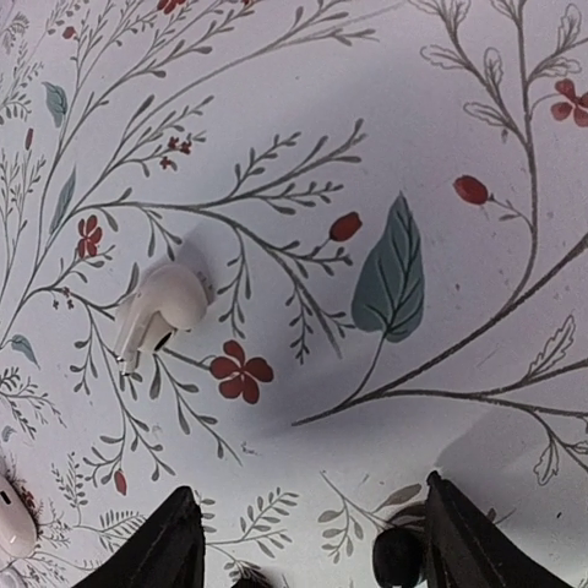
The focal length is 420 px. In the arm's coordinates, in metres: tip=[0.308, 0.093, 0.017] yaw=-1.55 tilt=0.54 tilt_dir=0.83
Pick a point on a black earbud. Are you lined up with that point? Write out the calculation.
Black earbud: at (397, 554)
Spot straight below the gripper: (331, 481)
Gap right in the picture ≈ 0.021 m
Gap up in the picture ≈ -0.015 m
Picture right, in the arm's axes = (cos(yaw), sin(yaw)) = (cos(-1.55), sin(-1.55)) = (0.021, -1.000)
Picture up, in the arm's axes = (-sin(yaw), cos(yaw)) = (1.000, 0.021)
Move = gap right × picture right + gap up × picture up = 0.021 × (0.021, -1.000) + (-0.015) × (1.000, 0.021) = (-0.015, -0.021) m
New position = tip + move = (0.308, 0.093) + (-0.015, -0.021) = (0.293, 0.072) m
Distance to move = √((-0.015)² + (-0.021)²) = 0.026 m
Lined up (within 0.02 m)? 0.026 ≥ 0.02, so no
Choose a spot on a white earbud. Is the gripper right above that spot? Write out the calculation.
White earbud: at (168, 303)
Spot straight below the gripper: (331, 481)
Gap right in the picture ≈ -0.040 m
Gap up in the picture ≈ 0.050 m
Picture right, in the arm's axes = (cos(yaw), sin(yaw)) = (cos(-1.55), sin(-1.55)) = (0.021, -1.000)
Picture up, in the arm's axes = (-sin(yaw), cos(yaw)) = (1.000, 0.021)
Move = gap right × picture right + gap up × picture up = -0.040 × (0.021, -1.000) + 0.050 × (1.000, 0.021) = (0.049, 0.041) m
New position = tip + move = (0.308, 0.093) + (0.049, 0.041) = (0.357, 0.134) m
Distance to move = √(0.049² + 0.041²) = 0.064 m
Lined up (within 0.02 m)? 0.064 ≥ 0.02, so no
